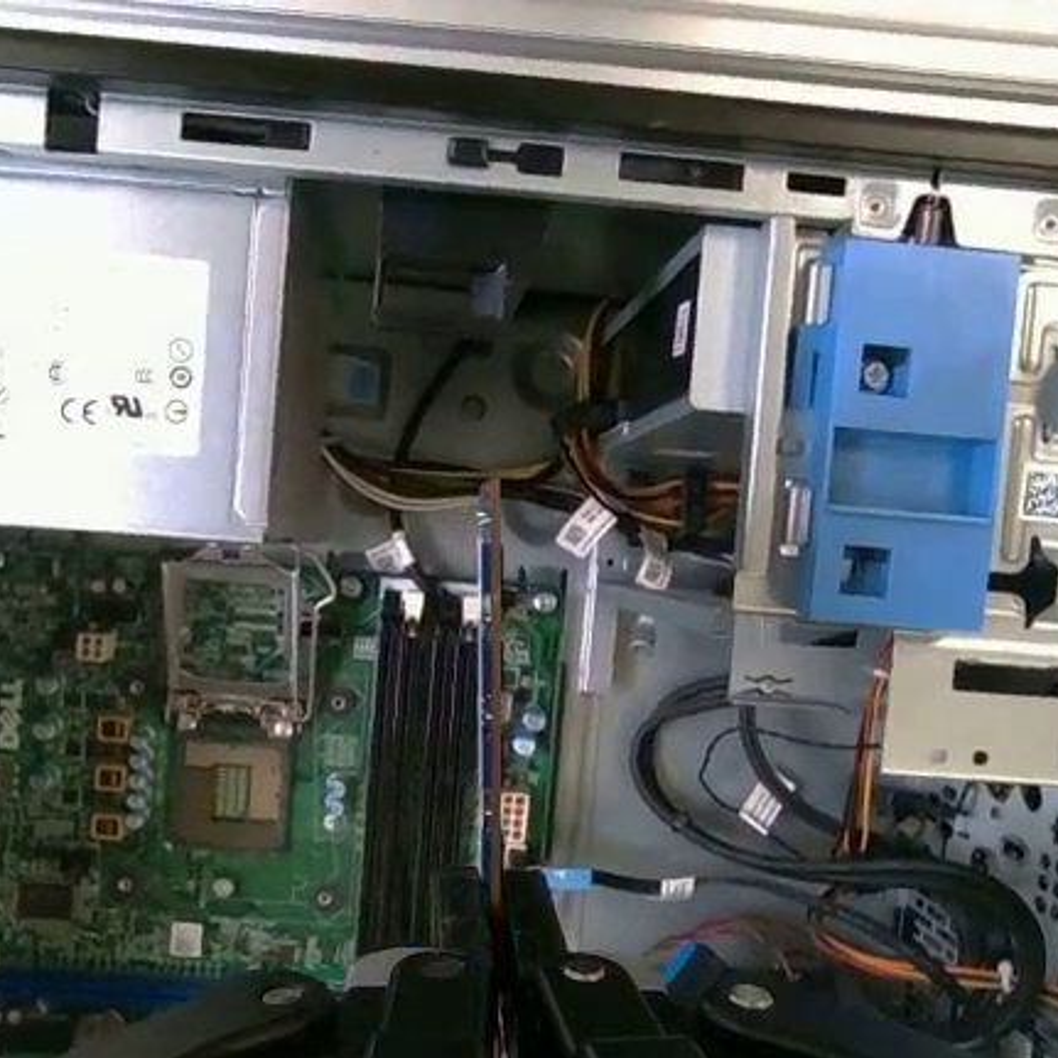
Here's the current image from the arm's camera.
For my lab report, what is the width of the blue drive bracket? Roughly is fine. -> 5 centimetres
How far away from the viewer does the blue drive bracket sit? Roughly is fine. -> 21 centimetres
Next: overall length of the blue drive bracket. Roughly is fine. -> 8 centimetres
